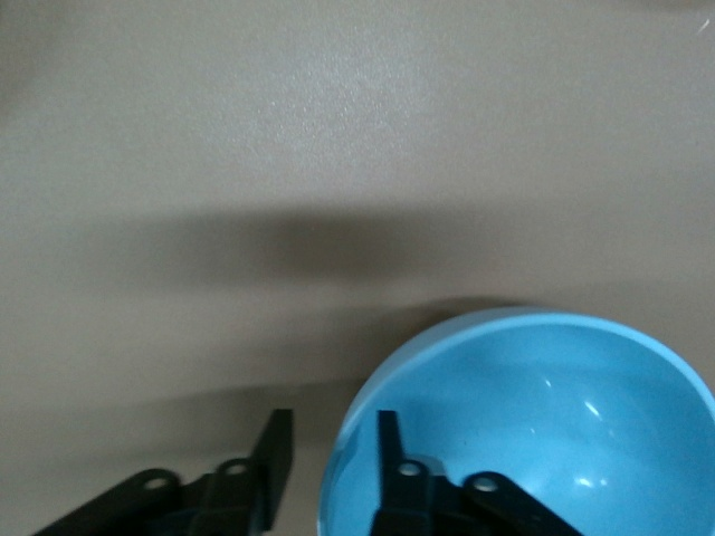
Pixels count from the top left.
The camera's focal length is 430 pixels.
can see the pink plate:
no
the surface at <599, 21> range from camera:
15.4 centimetres
est. distance the blue bowl at <536, 424> to the surface at <279, 519>:
12.1 centimetres
